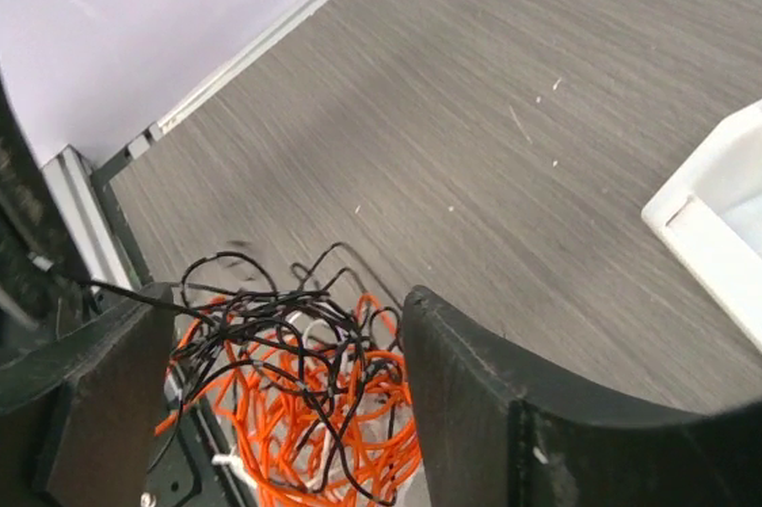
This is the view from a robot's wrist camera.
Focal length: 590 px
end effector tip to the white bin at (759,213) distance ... 31 cm
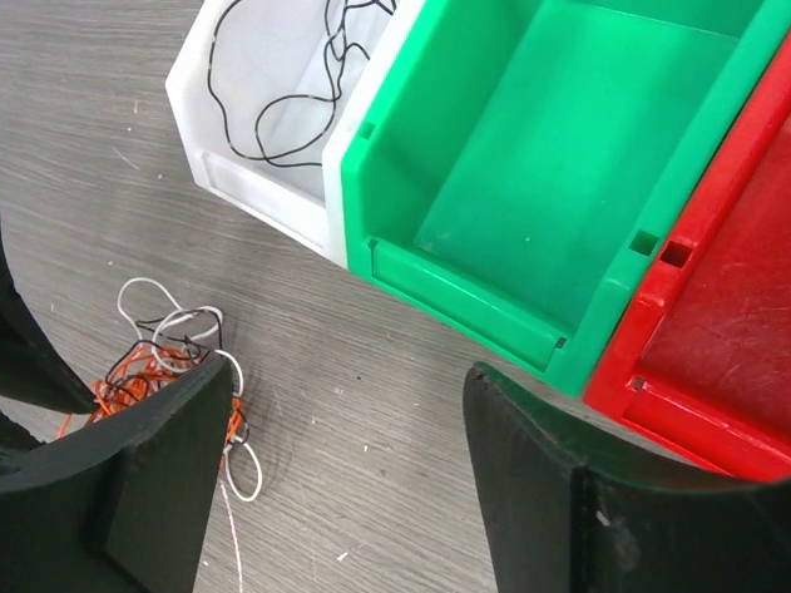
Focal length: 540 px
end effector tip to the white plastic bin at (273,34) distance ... 23 cm
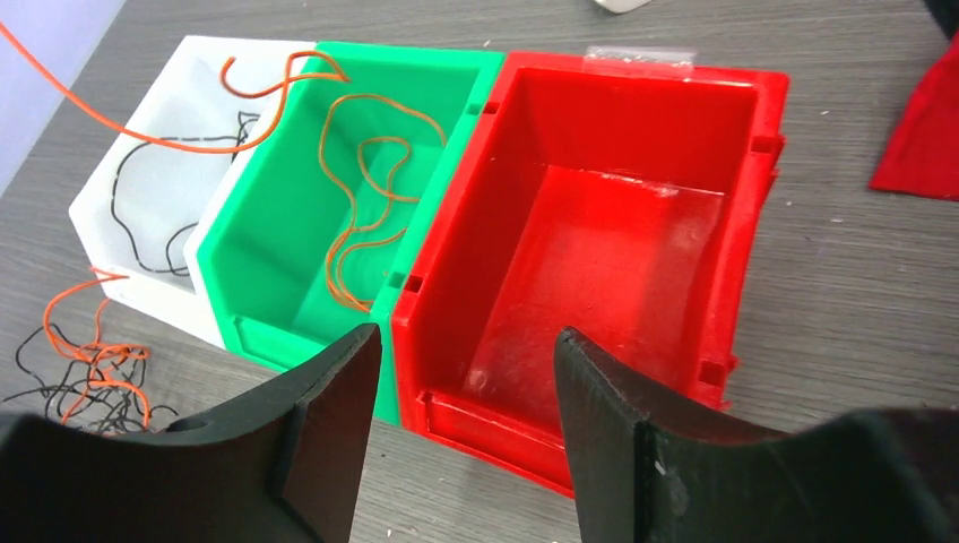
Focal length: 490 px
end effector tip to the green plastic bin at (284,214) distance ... 17 cm
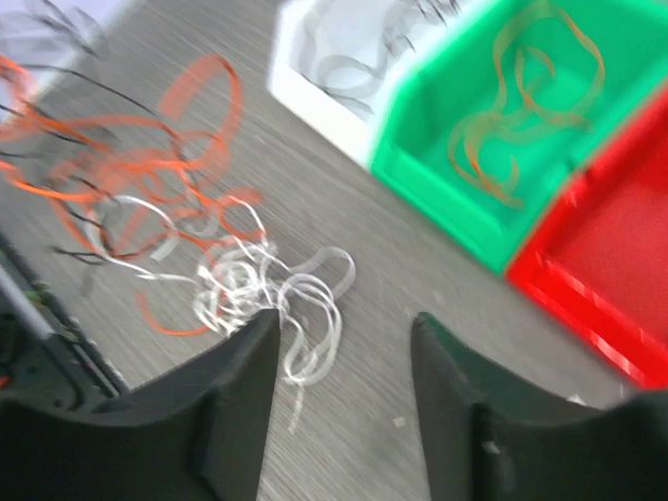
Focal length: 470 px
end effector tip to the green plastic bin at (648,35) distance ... 28 cm
